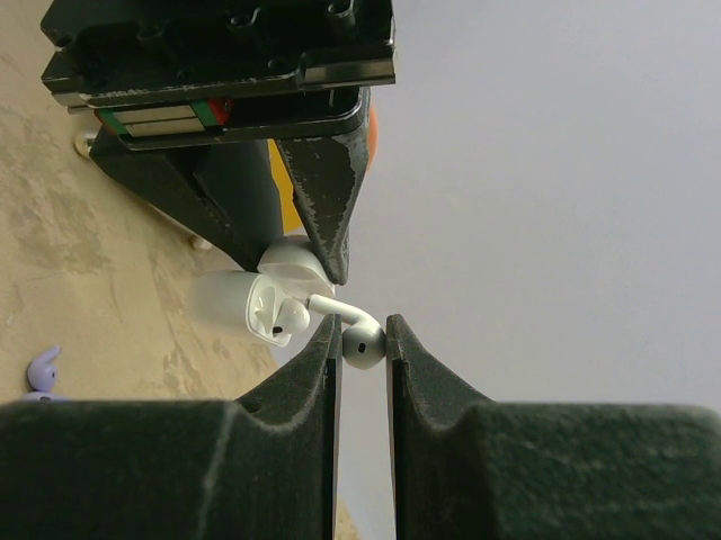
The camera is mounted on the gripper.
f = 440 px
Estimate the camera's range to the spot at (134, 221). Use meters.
Roughly 0.426 m.
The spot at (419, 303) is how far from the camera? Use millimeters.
587 mm from the camera.
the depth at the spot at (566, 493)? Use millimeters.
About 30 mm.
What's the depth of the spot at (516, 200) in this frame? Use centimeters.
Roughly 56.5 cm.
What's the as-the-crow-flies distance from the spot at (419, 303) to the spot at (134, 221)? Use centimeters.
Estimated: 34.8 cm.
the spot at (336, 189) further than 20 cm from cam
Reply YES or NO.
NO
